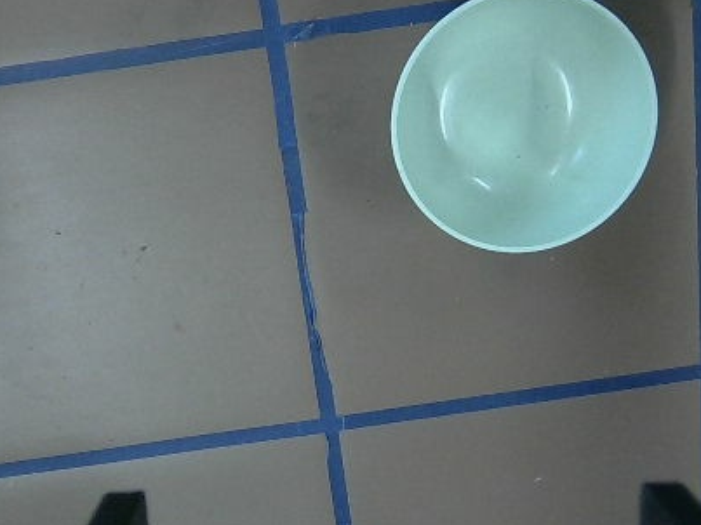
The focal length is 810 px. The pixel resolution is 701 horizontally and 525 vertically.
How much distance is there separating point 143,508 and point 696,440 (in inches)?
18.30

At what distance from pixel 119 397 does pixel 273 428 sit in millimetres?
97

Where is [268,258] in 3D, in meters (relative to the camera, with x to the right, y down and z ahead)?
(-0.048, -0.003, 0.476)

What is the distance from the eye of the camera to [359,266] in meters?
0.481

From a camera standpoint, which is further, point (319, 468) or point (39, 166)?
point (319, 468)

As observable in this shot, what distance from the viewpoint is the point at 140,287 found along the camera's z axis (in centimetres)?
47.7

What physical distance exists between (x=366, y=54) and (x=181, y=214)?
140 millimetres

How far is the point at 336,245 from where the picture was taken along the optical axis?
476 millimetres

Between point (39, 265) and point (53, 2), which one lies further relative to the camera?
point (39, 265)

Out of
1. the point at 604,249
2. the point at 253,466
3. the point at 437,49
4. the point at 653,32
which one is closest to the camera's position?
the point at 437,49

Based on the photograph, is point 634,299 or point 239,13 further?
point 634,299

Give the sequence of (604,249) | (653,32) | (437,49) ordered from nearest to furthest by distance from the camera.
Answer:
(437,49) < (653,32) < (604,249)

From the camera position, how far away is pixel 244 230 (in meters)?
0.470

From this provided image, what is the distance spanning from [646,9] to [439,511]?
331 mm

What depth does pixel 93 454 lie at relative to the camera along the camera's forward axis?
0.510 metres

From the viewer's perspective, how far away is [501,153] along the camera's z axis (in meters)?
0.460

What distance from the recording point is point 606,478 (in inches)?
20.97

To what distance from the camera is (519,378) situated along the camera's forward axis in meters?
0.508

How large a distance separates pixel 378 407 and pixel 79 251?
0.204 m

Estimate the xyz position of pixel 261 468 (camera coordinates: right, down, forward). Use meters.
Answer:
(-0.056, 0.130, 0.518)

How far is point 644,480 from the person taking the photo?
53.4cm

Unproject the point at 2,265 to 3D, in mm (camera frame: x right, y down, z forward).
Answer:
(-203, 2, 469)

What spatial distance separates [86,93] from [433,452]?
0.303 meters
